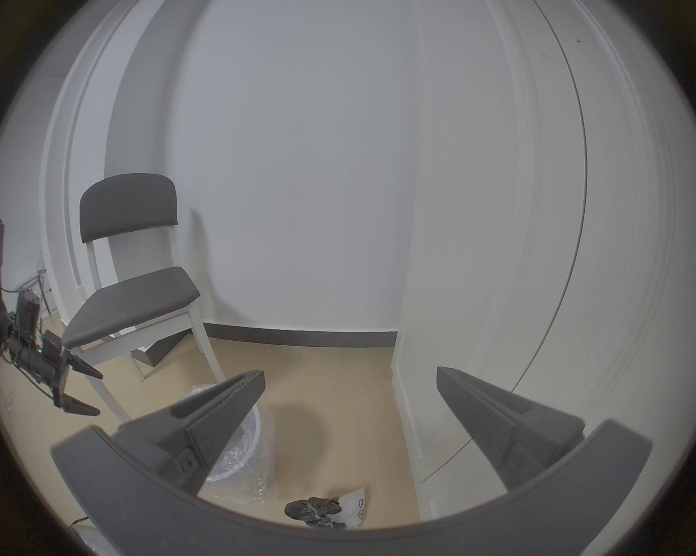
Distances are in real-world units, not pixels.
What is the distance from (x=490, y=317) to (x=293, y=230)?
25.46 inches

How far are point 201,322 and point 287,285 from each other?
379mm

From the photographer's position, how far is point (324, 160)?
1.902 feet

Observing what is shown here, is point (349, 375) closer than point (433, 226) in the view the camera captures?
No

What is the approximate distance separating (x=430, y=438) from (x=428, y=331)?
21.9cm

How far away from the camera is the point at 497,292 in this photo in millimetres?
180

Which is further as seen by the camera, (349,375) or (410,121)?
(349,375)

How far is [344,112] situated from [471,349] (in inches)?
29.78

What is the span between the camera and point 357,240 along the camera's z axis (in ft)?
2.248

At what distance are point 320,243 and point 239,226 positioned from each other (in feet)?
1.089

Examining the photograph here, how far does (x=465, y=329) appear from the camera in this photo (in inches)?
9.36

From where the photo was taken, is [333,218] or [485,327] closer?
[485,327]

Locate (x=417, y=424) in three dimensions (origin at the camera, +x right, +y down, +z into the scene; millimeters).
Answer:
(160, 337, 351)

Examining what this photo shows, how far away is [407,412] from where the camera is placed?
41.5 centimetres

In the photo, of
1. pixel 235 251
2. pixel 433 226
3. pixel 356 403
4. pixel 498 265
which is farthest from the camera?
pixel 235 251

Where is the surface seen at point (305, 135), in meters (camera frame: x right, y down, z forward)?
(-0.150, -0.497, 0.544)

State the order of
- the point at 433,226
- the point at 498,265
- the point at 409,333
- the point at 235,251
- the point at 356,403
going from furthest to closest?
1. the point at 235,251
2. the point at 356,403
3. the point at 409,333
4. the point at 433,226
5. the point at 498,265

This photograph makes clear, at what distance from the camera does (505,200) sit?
0.526 feet

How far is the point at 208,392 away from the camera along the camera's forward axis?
0.179 ft

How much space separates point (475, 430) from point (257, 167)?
798mm

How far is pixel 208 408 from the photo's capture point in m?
0.046

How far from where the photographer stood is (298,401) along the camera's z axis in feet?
1.876

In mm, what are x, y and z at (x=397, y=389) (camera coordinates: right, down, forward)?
(163, 363, 549)
